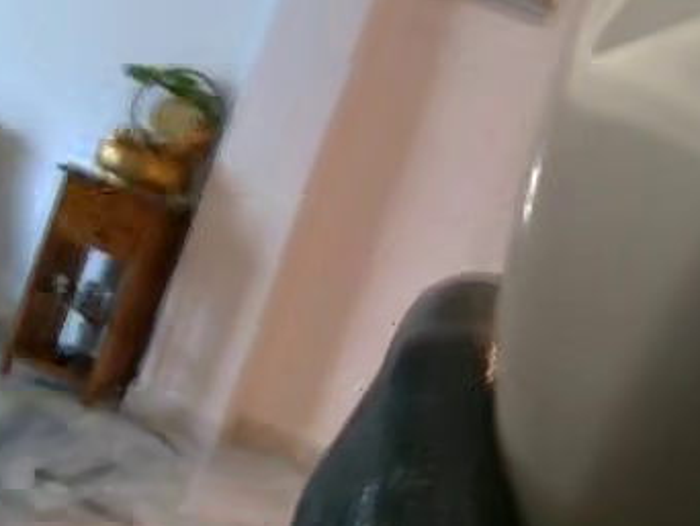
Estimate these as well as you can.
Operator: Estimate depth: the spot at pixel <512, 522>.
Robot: Approximately 5.8 cm
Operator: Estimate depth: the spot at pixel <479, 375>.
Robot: Approximately 6.3 cm
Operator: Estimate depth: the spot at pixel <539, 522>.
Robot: Approximately 5.8 cm
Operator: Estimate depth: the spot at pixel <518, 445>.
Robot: Approximately 5.8 cm
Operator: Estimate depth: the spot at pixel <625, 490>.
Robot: Approximately 5.5 cm
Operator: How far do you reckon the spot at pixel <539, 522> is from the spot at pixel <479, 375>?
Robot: Approximately 1.2 cm
